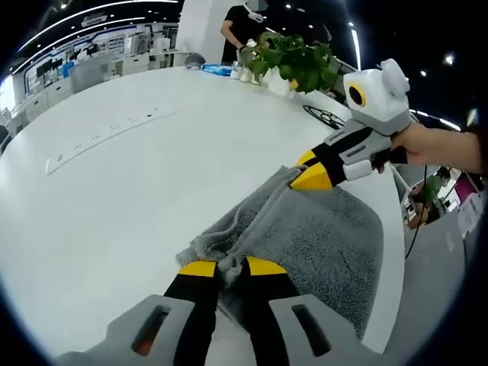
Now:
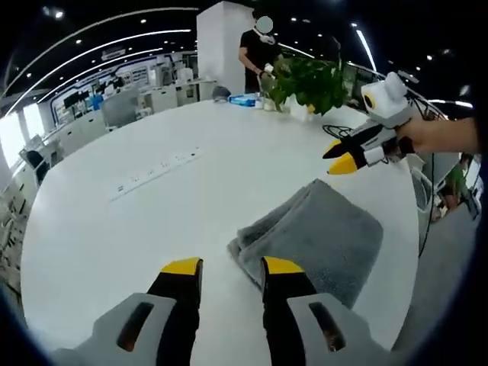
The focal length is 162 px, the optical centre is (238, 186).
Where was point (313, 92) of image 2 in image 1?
[300, 68]
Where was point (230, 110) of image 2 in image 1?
[202, 78]
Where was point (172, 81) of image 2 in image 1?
[147, 49]
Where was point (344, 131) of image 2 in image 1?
[326, 115]
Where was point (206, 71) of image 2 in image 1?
[183, 44]
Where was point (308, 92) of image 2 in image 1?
[294, 67]
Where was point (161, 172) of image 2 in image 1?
[108, 137]
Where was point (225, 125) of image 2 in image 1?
[193, 89]
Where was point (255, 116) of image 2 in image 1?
[229, 86]
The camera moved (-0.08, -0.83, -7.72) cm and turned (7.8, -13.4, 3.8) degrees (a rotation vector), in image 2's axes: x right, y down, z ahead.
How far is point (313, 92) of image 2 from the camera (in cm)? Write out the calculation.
Same point in image 1: (300, 68)
Lens distortion: too large to triangulate
Depth ≈ 49.4 cm
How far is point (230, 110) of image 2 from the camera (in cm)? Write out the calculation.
Same point in image 1: (202, 78)
Lens distortion: too large to triangulate
Depth ≈ 69.9 cm
